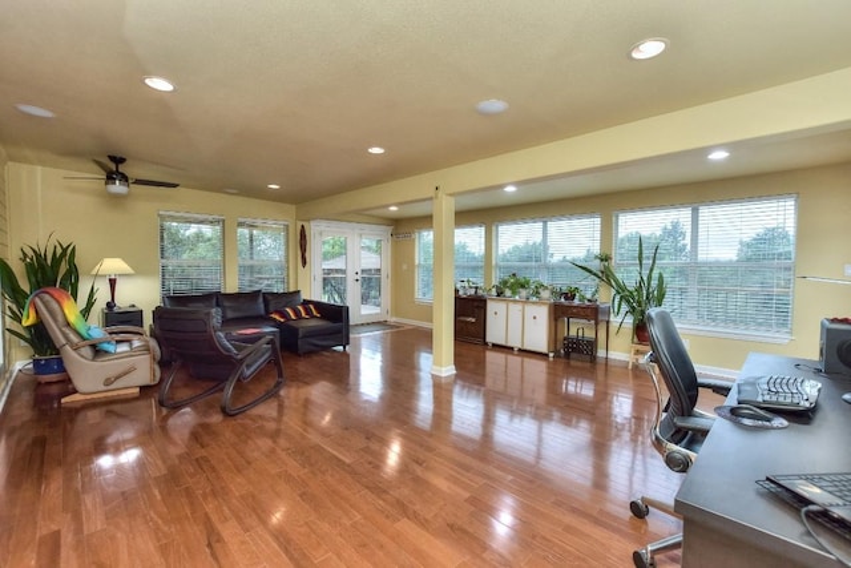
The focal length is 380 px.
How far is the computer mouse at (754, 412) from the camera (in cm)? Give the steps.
Edge pixels: (729, 412), (774, 417)
Real span ~ 14.6 cm
Span in pixels = sqrt((774 - 729)**2 + (417 - 412)**2) = 45 px
Depth = focal length * real span / span in pixels = 380 * 14.6 / 45 = 123.3 cm
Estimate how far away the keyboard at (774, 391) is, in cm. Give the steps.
Edge pixels: (736, 389), (819, 396)
Real span ~ 31.4 cm
Span in pixels = sqrt((819 - 736)**2 + (396 - 389)**2) = 83 px
Depth = focal length * real span / span in pixels = 380 * 31.4 / 83 = 143.8 cm
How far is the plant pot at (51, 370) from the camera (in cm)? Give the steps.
Edge pixels: (32, 369), (65, 369)
Real span ~ 34.5 cm
Span in pixels = 65 - 32 = 33 px
Depth = focal length * real span / span in pixels = 380 * 34.5 / 33 = 397.3 cm
